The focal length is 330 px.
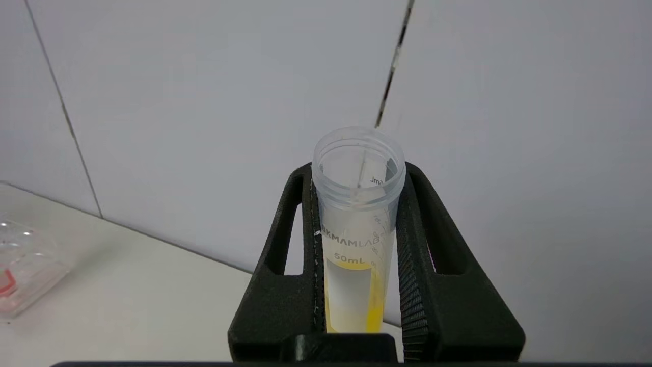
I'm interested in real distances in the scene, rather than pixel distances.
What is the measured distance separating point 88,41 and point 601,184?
0.54m

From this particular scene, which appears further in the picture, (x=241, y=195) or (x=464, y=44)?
(x=241, y=195)

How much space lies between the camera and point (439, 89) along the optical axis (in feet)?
0.95

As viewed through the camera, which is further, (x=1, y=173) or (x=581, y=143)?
(x=1, y=173)

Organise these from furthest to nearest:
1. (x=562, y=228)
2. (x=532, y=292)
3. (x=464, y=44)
(x=532, y=292) > (x=562, y=228) > (x=464, y=44)

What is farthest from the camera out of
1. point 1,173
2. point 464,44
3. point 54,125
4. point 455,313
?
point 1,173

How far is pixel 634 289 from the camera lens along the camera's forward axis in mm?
351

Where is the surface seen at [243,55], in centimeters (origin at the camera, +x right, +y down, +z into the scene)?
(-8.3, -12.9, 32.2)

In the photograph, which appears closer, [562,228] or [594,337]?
[562,228]

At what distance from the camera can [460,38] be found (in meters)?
0.26

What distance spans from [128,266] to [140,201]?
9.6 cm

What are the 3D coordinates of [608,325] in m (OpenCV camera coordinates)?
(0.330, 0.162, 0.387)

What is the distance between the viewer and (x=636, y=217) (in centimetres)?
30.8

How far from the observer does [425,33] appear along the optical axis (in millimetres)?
269

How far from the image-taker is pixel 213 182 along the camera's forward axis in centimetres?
43.0

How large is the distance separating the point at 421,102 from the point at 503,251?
19.6 cm

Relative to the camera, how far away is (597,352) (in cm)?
41.5

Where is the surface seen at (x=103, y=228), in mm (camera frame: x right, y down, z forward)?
(-361, 64, 527)

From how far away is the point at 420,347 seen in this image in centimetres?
10.3

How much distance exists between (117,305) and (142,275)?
1.99 inches

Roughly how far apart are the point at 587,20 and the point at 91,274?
61.5 centimetres

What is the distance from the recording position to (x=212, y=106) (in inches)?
14.35

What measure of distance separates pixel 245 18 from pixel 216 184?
0.690ft
